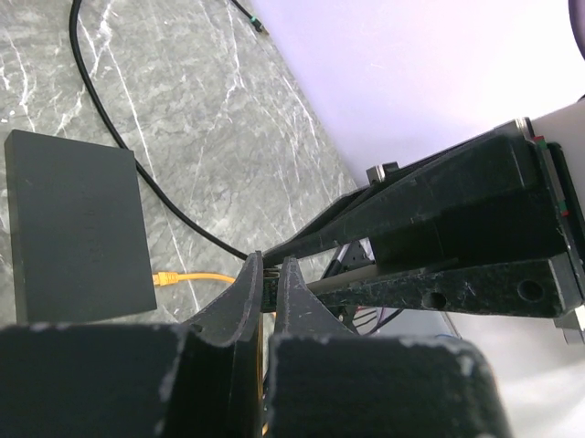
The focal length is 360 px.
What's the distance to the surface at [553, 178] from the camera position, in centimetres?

12.2

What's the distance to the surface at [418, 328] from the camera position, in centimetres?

77.2

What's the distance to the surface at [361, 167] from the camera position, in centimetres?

81.1

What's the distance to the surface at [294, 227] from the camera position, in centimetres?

56.4

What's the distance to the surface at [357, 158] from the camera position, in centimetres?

80.5

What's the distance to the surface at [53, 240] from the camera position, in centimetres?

27.5

